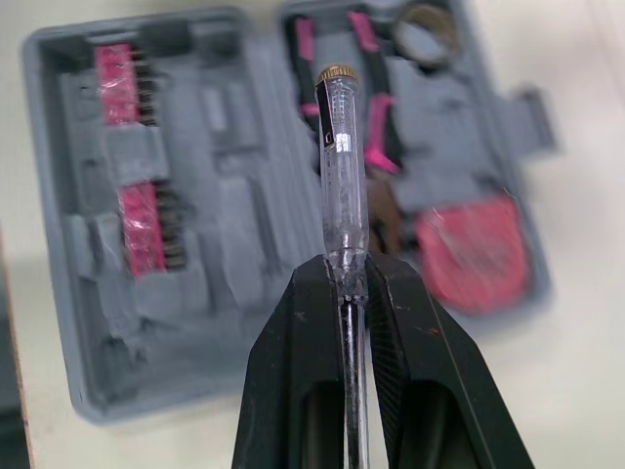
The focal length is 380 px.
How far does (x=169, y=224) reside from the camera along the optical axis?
0.631ft

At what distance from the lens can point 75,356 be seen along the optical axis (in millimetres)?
174

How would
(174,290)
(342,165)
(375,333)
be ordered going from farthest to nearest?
(174,290), (342,165), (375,333)

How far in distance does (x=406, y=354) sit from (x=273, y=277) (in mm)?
137

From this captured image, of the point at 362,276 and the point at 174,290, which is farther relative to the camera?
the point at 174,290

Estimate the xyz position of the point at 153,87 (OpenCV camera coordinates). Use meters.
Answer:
(-0.086, -0.079, 0.205)

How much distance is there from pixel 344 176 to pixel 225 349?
12.1 cm

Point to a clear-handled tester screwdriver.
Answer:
(338, 156)

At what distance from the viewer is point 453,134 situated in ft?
0.72

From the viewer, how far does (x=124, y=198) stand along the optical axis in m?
0.19

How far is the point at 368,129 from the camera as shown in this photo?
0.20 m

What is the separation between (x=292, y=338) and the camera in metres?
0.06

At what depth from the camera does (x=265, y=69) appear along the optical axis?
20.5 cm

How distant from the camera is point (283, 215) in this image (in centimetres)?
19.5

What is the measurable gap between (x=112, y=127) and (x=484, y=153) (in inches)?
7.91

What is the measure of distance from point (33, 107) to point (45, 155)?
0.03 meters

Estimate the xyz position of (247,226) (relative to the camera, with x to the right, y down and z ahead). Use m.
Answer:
(-0.034, -0.004, 0.195)

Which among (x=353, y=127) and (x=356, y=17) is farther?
(x=356, y=17)
